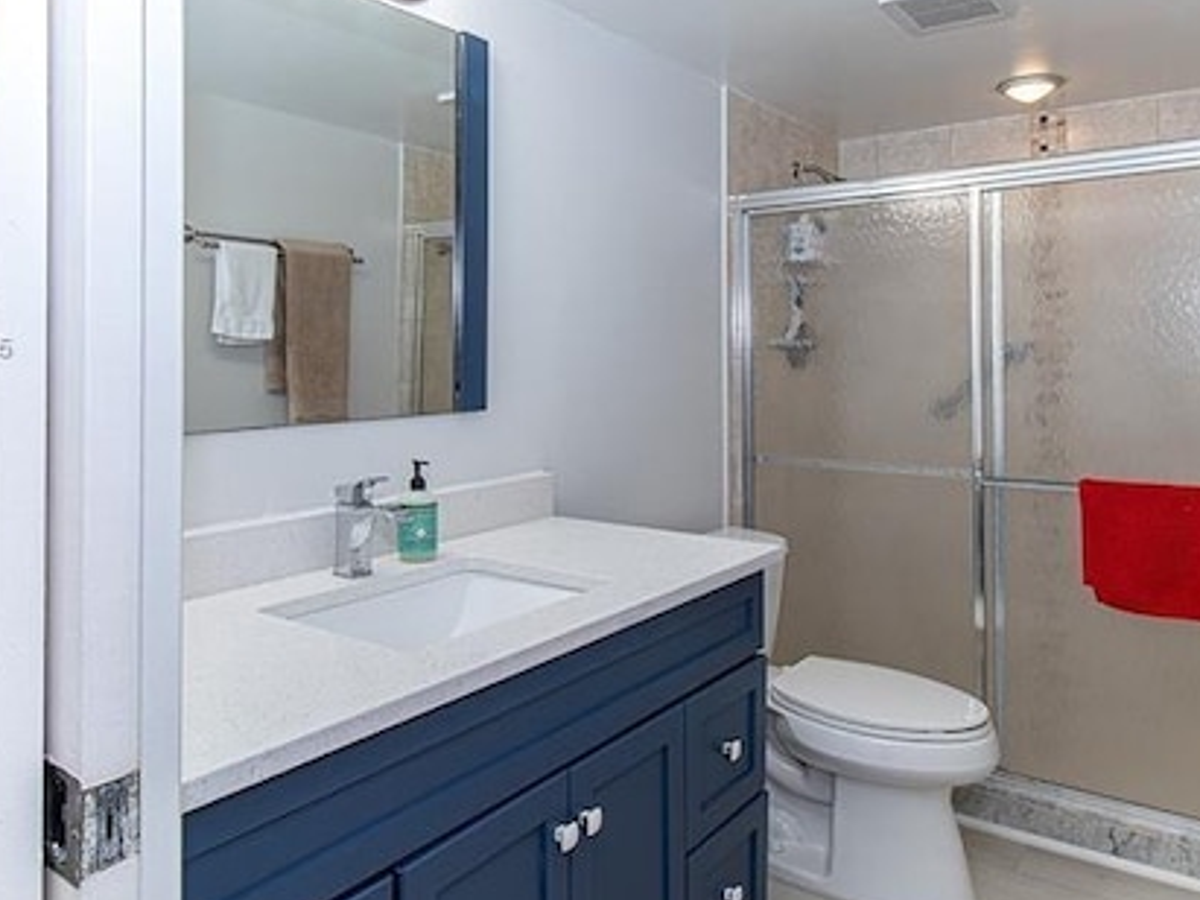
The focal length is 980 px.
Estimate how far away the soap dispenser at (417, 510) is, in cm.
172.9
